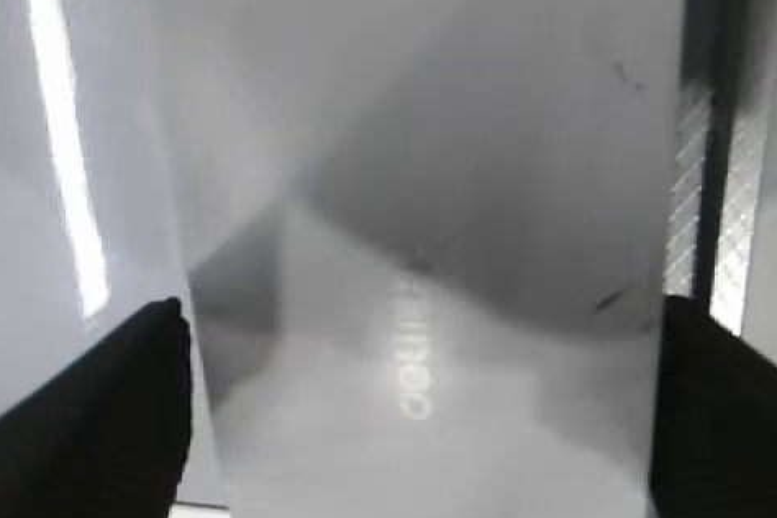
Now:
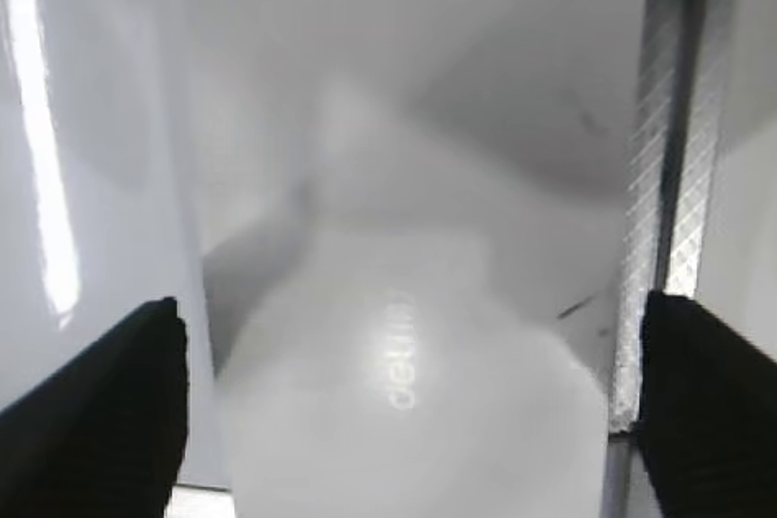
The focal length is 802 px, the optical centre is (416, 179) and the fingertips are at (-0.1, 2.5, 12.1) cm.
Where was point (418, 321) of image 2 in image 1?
[432, 318]
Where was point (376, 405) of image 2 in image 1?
[387, 414]
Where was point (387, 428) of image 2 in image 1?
[400, 440]
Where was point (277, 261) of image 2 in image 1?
[271, 269]
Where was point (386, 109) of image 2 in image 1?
[385, 77]
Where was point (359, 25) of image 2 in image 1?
out of view
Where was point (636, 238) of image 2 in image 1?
[681, 219]
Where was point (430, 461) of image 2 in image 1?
[449, 476]
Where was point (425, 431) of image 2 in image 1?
[442, 443]
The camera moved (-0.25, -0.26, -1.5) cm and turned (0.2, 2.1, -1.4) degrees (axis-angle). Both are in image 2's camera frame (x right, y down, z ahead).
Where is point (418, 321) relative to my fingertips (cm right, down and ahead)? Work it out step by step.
Same point in image 1: (432, 318)
Lens distortion: small
With the camera's turn undone = (432, 318) rotated by (-0.2, -2.1, 1.4) degrees = (399, 321)
Disparity in x = 399 - 418 = -19 px
Pixels from centre = 399 - 416 = -17 px
Depth = (focal length * move right - pixels from centre * move ahead) / disparity = (802 * (-0.25) - (-17) * (-1.5)) / (-19) = (-200.5 - 25.5) / (-19) = -226 / (-19) = 11.9 cm
Right of the camera = (x - centre x) * depth / focal length = (418 - 416) * 11.9 / 802 = 0.0 cm
Down from the camera = (y - centre y) * depth / focal length = (321 - 179) * 11.9 / 802 = 2.1 cm
From the fingertips = (right, down, depth) - fingertips = (0.0, 2.1, 11.9) - (-0.1, 2.5, 12.1) = (0.1, -0.4, -0.2) cm
Is that point where the fingertips would close? yes
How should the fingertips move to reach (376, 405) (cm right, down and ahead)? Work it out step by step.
Same point in image 1: (387, 414)
Lens distortion: small
With the camera's turn undone = (387, 414) rotated by (-0.2, -2.1, 1.4) degrees = (352, 416)
Disparity in x = 352 - 376 = -24 px
Pixels from centre = 352 - 416 = -64 px
Depth = (focal length * move right - pixels from centre * move ahead) / disparity = (802 * (-0.25) - (-64) * (-1.5)) / (-24) = (-200.5 - 96) / (-24) = -296.5 / (-24) = 12.4 cm
Right of the camera = (x - centre x) * depth / focal length = (376 - 416) * 12.4 / 802 = -0.6 cm
Down from the camera = (y - centre y) * depth / focal length = (405 - 179) * 12.4 / 802 = 3.5 cm
From the fingertips = (right, down, depth) - fingertips = (-0.6, 3.5, 12.4) - (-0.1, 2.5, 12.1) = (-0.5, 1.0, 0.3) cm
Is that point where the fingertips would close? yes
